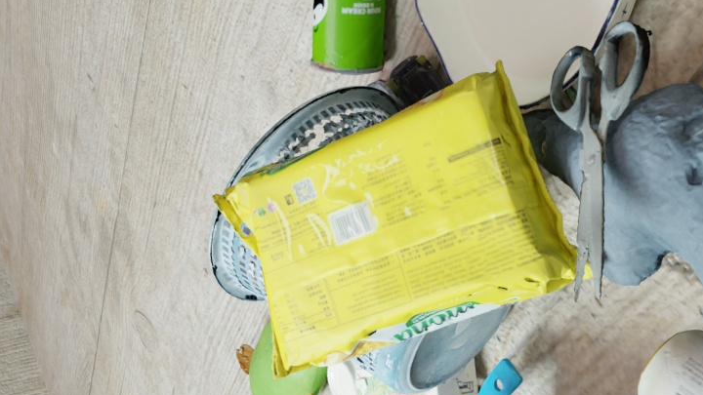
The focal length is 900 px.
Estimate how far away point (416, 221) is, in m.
0.585
